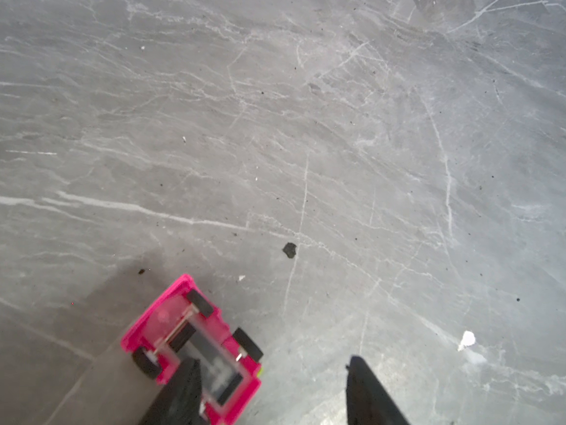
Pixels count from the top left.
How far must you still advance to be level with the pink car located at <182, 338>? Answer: roughly 0.019 m
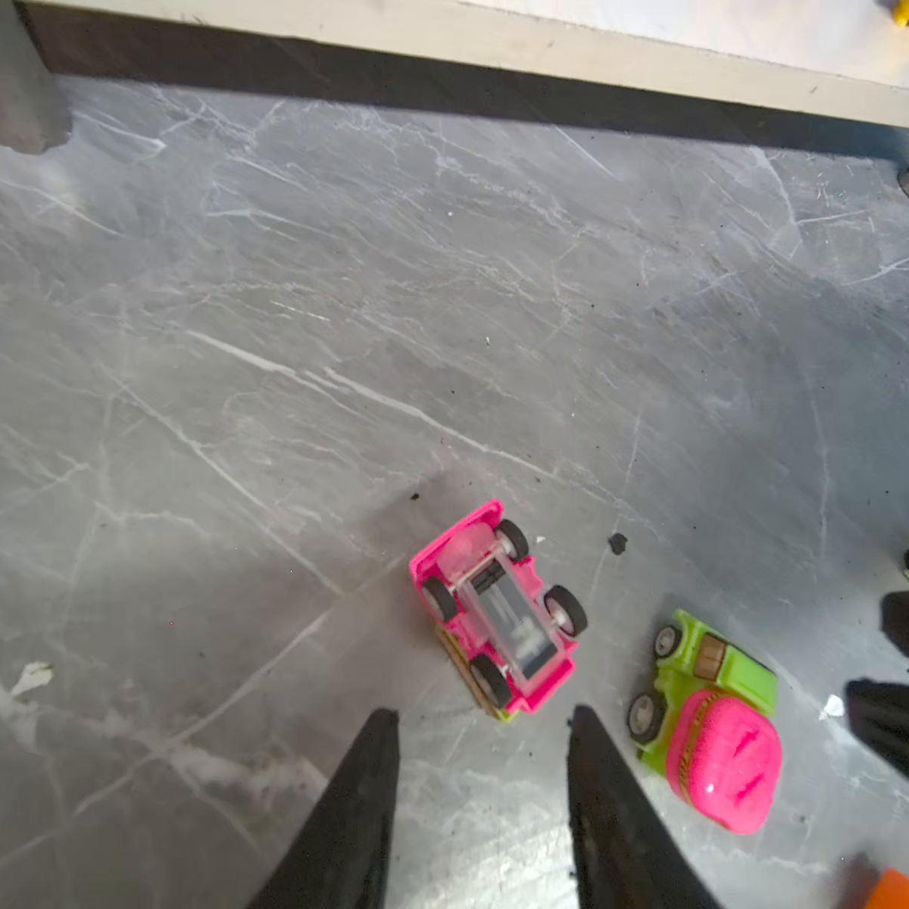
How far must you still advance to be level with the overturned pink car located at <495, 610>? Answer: roughly 0.035 m
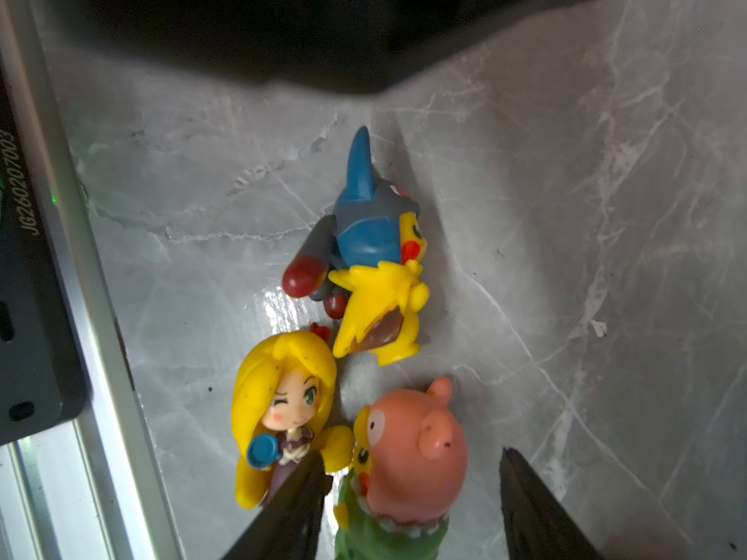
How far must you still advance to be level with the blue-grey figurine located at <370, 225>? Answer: roughly 0.039 m
